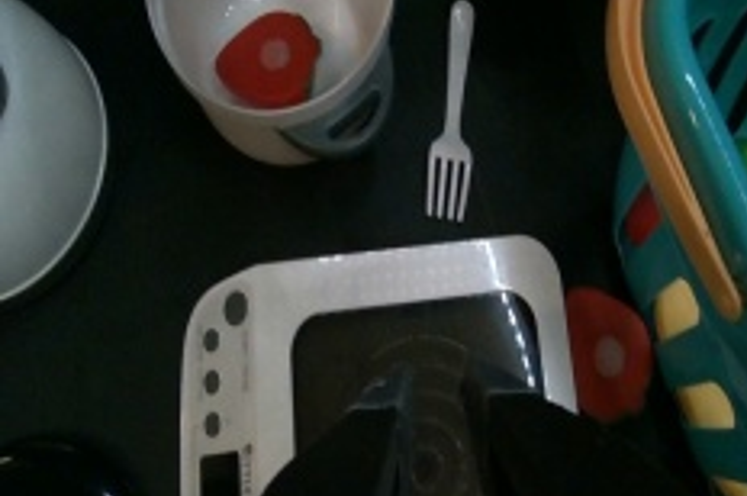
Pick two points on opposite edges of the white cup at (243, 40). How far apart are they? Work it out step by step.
Real span ≈ 10.5 cm
Edges: (159, 40), (387, 40)
Apparent span = 387 - 159 = 228 px
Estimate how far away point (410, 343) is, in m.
0.240
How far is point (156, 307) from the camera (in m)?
0.257
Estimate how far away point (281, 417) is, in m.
0.225
